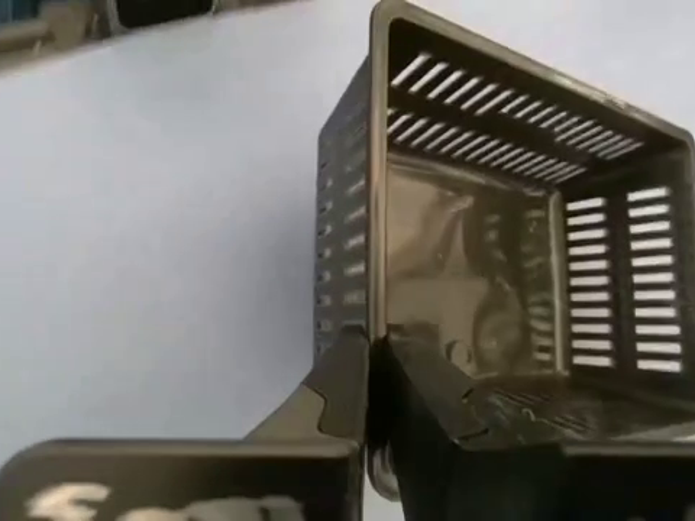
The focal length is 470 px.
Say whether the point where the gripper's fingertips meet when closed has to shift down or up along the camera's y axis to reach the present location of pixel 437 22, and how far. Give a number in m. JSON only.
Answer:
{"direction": "up", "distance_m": 0.084}

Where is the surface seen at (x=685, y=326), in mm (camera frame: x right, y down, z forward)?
(125, 24, 178)

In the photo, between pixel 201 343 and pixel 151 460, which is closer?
pixel 151 460

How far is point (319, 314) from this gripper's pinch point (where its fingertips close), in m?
0.034

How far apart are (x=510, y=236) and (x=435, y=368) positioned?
137mm

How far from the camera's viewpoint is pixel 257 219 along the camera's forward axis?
0.647 feet

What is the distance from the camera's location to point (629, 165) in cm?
20.2

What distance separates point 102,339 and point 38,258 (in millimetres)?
38

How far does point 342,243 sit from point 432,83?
0.063m

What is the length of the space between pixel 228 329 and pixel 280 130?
0.307ft

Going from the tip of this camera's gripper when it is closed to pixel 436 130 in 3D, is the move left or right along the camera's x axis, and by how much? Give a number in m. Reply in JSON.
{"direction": "right", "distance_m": 0.027}

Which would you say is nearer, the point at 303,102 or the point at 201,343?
the point at 201,343

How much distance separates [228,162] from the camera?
0.200m

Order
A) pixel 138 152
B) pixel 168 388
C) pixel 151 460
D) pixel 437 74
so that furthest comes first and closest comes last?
pixel 138 152 → pixel 168 388 → pixel 437 74 → pixel 151 460

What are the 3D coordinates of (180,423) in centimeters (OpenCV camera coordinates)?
(-6.0, 5.8, 16.4)

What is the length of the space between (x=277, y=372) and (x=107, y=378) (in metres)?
0.061

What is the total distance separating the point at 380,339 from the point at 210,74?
0.165 metres

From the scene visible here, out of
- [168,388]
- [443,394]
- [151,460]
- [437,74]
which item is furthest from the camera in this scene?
[168,388]

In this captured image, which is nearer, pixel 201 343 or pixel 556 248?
pixel 201 343

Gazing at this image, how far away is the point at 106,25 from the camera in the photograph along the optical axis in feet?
0.649

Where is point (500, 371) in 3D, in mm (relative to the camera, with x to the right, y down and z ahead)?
(61, 45, 191)

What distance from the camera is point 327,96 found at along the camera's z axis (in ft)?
0.748

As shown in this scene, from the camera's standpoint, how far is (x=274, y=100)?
0.217 metres

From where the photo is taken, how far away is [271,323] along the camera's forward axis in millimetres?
187

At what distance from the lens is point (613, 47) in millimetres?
319

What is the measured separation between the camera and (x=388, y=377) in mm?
88

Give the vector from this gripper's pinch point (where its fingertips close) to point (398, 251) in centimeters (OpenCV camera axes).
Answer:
(1.4, -2.3, 6.7)
